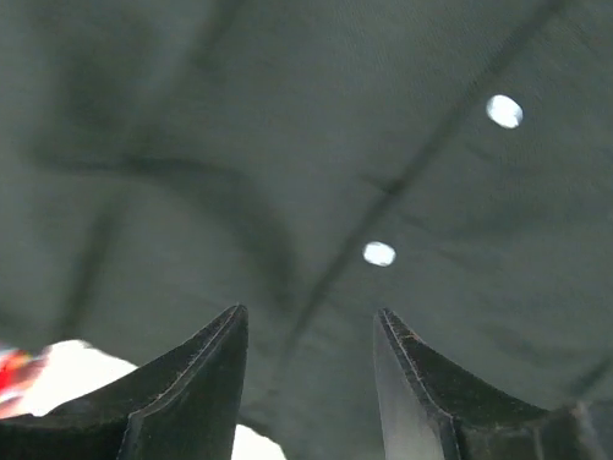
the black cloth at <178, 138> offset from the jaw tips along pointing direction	11.2 centimeters
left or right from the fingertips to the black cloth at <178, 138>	left
